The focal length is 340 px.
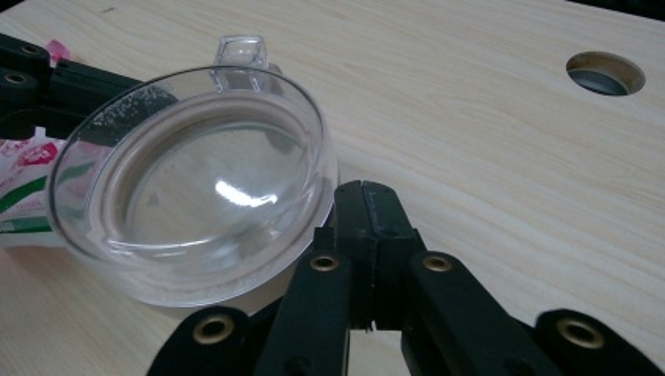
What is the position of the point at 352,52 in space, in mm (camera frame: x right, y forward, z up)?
(17, 281, 112)

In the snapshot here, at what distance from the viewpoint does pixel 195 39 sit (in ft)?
1.02

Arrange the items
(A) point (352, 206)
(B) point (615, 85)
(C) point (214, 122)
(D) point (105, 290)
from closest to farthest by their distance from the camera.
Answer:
(A) point (352, 206) → (C) point (214, 122) → (D) point (105, 290) → (B) point (615, 85)

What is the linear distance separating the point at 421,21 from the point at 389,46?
0.04 metres

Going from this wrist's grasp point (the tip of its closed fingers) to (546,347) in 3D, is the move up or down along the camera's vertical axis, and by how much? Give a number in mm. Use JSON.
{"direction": "down", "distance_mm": 20}

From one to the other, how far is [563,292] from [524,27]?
223 mm

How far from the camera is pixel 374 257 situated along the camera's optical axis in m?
0.08

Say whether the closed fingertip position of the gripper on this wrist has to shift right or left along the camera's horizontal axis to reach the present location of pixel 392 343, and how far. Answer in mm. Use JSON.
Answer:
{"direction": "right", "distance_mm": 20}

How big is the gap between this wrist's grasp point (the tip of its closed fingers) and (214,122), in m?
0.09

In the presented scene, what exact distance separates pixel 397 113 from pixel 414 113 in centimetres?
1.2

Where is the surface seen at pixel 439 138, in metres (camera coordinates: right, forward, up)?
(0.071, 0.225, 0.032)

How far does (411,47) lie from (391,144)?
10.5cm

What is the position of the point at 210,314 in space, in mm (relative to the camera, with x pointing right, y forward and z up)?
(-21, 60, -22)

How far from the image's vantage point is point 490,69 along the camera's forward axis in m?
0.26

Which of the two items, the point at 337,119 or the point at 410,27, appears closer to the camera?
the point at 337,119

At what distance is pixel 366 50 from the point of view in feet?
0.92

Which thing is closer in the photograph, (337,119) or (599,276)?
(599,276)

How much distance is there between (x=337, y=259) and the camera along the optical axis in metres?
0.07

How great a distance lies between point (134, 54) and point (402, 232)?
328 millimetres

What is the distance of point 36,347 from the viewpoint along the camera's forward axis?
0.17m

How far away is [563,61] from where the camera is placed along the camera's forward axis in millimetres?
255

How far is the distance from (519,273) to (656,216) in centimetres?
8.5

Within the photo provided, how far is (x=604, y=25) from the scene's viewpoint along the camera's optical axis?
274mm

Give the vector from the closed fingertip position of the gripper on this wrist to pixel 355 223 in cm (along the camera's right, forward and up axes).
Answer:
(-0.3, -2.8, -0.2)

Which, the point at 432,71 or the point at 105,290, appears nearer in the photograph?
the point at 105,290

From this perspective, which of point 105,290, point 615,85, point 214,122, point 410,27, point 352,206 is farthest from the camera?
point 410,27

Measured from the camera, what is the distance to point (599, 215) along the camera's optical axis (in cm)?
18.6
